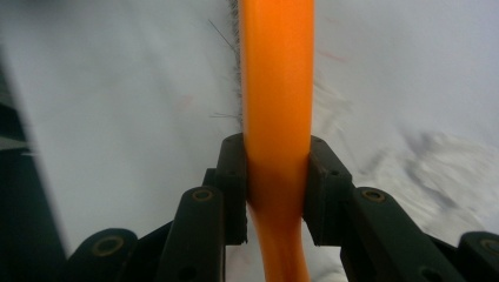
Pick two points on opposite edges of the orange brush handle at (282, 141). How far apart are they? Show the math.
Real size: about 2.2 cm
Opposite edges: (245, 141), (308, 141)
Size in pixels = 308 - 245 = 63 px
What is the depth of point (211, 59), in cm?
17.2
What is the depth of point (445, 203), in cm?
13.8
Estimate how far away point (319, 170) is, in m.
0.078
